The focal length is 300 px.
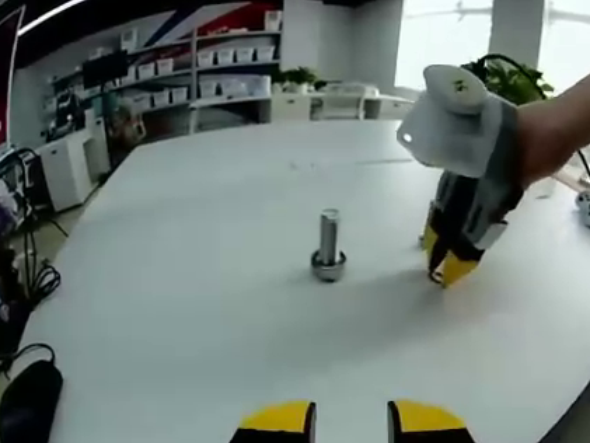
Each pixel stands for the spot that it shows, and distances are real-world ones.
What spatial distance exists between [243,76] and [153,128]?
1.694m

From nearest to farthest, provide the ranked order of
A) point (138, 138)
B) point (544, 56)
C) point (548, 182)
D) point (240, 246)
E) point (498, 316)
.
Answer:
point (498, 316) < point (240, 246) < point (548, 182) < point (544, 56) < point (138, 138)

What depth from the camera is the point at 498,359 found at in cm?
18.2

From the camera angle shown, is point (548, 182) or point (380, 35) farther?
point (380, 35)

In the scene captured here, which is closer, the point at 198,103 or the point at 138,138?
the point at 198,103

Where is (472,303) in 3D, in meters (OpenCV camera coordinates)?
(0.173, 0.077, 0.245)

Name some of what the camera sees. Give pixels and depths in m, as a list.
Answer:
- threaded stud (328, 241): 0.273 m
- white table (189, 323): 0.243 m

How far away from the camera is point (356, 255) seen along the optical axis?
32.3 cm

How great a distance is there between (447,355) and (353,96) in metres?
3.094

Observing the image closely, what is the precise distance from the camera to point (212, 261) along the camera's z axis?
324mm

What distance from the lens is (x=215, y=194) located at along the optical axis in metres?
0.498

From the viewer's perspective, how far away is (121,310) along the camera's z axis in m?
0.258

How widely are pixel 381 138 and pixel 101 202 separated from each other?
79.7 centimetres

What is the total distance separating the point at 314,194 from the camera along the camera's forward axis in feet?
1.579

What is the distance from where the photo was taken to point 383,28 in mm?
3801

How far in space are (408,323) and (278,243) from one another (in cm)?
18.0

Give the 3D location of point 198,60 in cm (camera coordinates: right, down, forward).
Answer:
(-170.7, -272.0, 429.6)

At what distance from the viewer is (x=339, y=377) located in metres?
0.189
